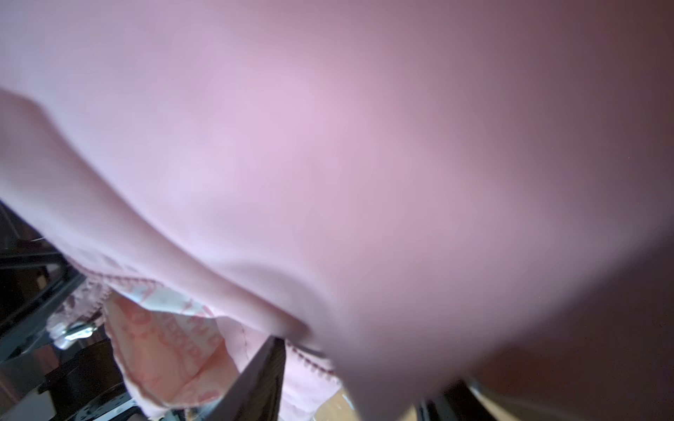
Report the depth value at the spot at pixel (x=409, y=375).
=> 8.6 centimeters
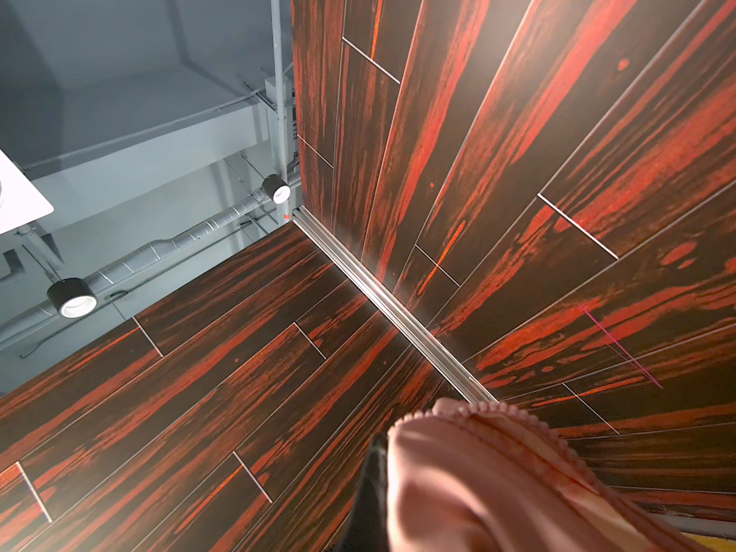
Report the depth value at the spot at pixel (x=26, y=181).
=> 142.6 centimeters
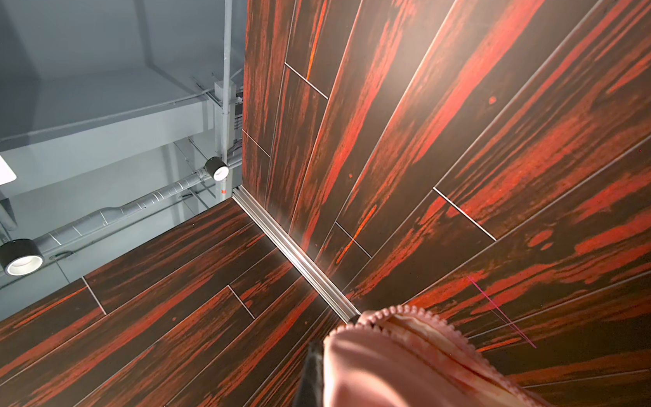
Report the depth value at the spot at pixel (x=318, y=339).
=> 68.7 centimeters
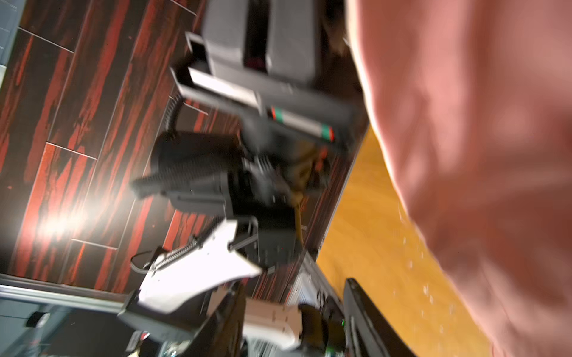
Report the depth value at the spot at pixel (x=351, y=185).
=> 66.6 centimeters
